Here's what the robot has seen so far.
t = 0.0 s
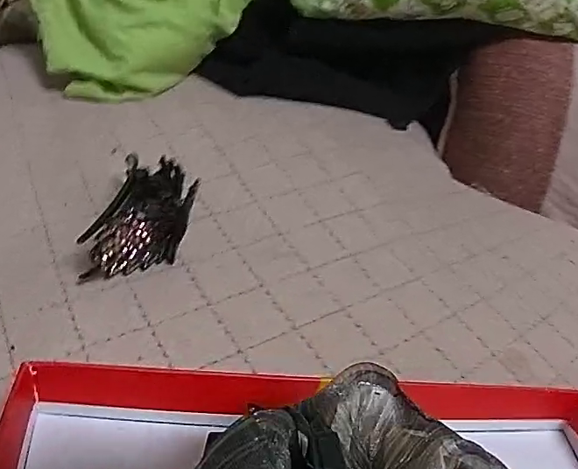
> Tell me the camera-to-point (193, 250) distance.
309 mm.
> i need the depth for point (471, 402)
222 mm.
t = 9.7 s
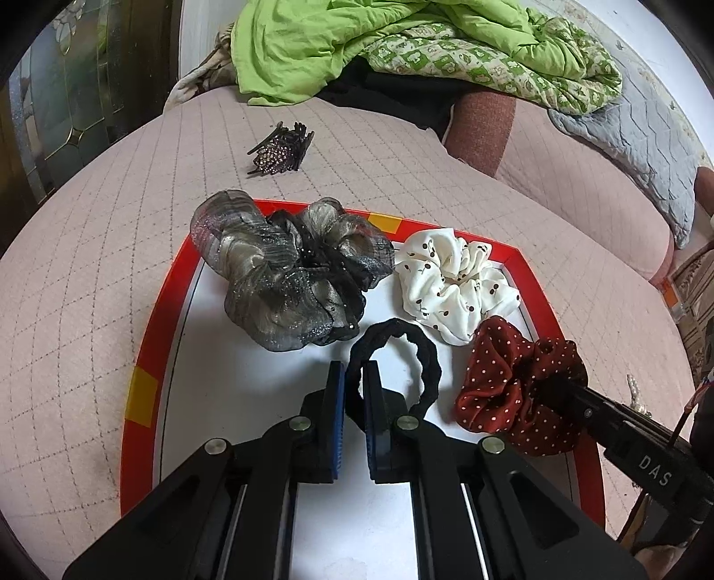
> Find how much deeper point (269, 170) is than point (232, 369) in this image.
118 mm.
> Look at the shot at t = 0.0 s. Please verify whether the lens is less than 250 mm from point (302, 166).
No.
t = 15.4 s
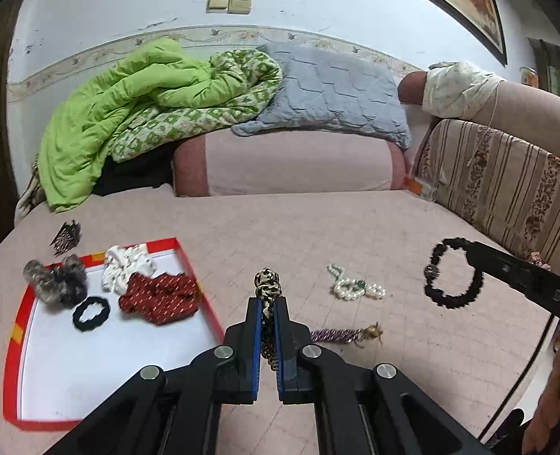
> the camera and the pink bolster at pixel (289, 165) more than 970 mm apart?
No.
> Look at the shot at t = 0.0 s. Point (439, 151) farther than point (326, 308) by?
266 mm.
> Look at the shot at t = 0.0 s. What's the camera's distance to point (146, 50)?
434 mm.
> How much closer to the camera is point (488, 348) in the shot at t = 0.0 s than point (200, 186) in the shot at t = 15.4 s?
339 mm.
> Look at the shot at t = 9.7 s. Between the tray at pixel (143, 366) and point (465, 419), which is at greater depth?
Point (465, 419).
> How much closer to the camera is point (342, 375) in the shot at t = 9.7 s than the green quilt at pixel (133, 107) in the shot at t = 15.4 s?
463 mm.
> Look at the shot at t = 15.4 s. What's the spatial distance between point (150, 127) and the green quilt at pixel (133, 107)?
127 mm.
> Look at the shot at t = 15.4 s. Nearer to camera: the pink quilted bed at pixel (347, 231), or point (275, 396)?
Point (275, 396).
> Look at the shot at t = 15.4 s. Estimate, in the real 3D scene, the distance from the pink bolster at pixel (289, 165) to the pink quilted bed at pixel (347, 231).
293 mm.
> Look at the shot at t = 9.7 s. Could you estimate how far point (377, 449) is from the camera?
69 mm.
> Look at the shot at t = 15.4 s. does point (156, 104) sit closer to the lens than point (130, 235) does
No.
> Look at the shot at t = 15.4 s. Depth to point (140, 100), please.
576 mm.
